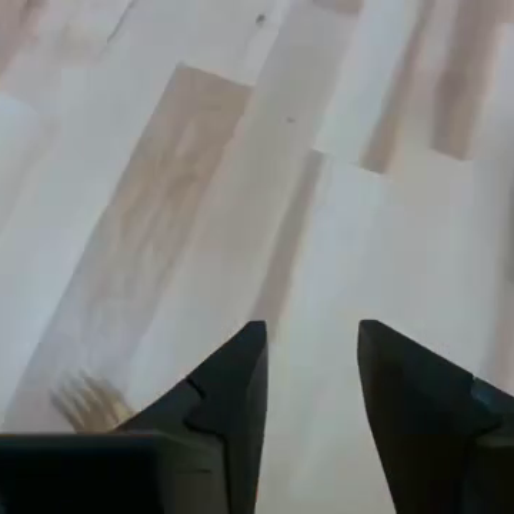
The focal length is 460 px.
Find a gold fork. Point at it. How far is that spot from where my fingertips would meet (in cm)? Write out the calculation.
Where the fingertips would meet: pixel (314, 342), depth ≈ 11.0 cm
Gold fork: pixel (87, 400), depth ≈ 21.5 cm
Forward = object depth - fingertip depth = 21.5 - 11.0 = 10.5 cm
Right of the fingertips ≈ -9.6 cm
Down from the fingertips ≈ 4.6 cm
Distance = sqrt(forward^2 + right^2 + down^2) = sqrt(10.5^2 + (-9.6)^2 + 4.6^2) = 15.0 cm
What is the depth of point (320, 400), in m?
0.224
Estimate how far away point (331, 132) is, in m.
0.268
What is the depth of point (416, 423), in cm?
7.4
